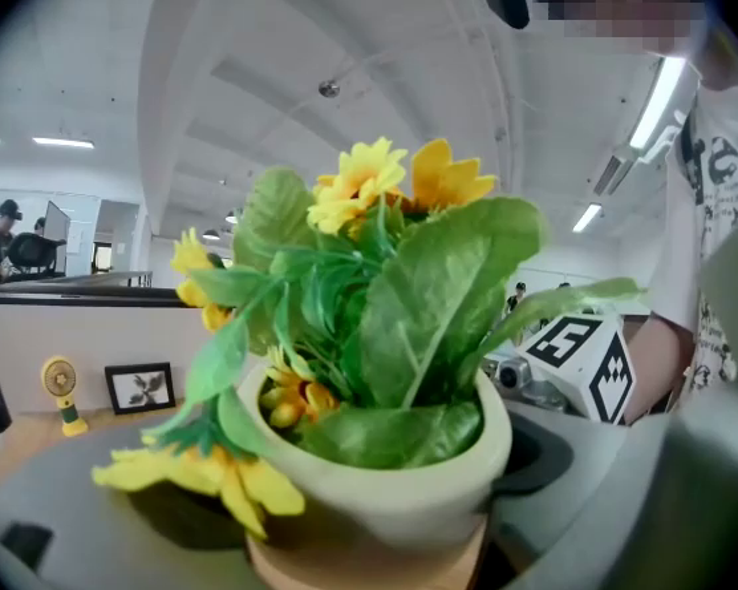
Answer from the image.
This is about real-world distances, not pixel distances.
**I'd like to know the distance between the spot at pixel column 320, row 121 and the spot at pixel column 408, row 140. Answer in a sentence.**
The estimated distance from the spot at pixel column 408, row 140 to the spot at pixel column 320, row 121 is 1.47 m.

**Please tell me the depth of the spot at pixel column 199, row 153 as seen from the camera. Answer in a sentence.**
From the viewpoint of this photo, the spot at pixel column 199, row 153 is 2.69 m away.

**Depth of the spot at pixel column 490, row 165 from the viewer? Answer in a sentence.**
From the viewpoint of this photo, the spot at pixel column 490, row 165 is 2.99 m away.

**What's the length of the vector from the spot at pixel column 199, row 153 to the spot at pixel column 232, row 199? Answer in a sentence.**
The actual distance between the spot at pixel column 199, row 153 and the spot at pixel column 232, row 199 is close to 1.75 m.

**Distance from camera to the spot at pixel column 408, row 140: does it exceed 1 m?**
Yes.

